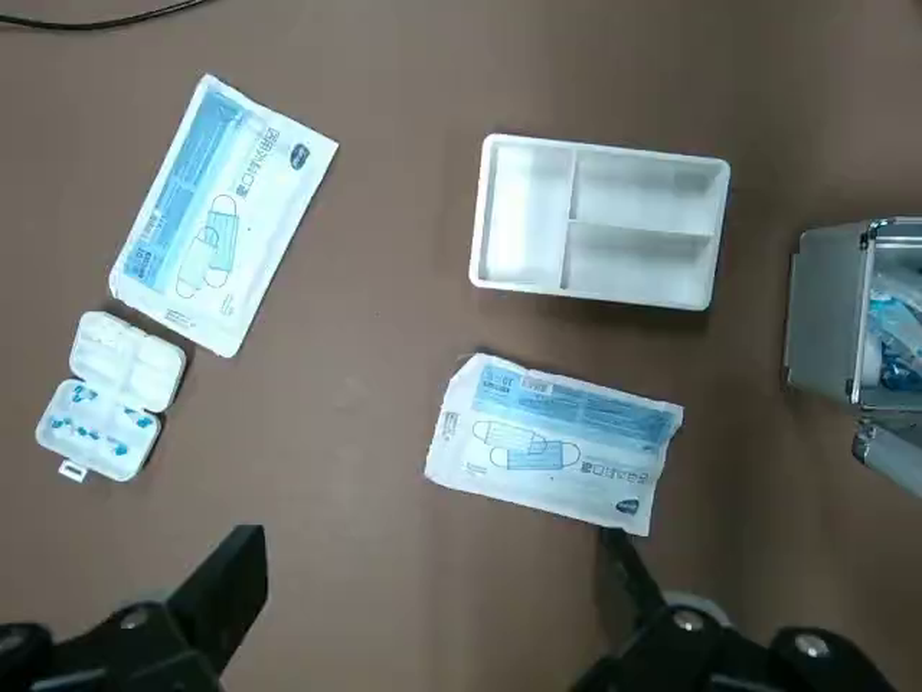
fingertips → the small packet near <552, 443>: 431 mm
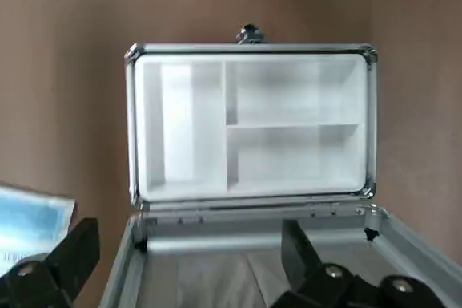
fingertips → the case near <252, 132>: 201 mm
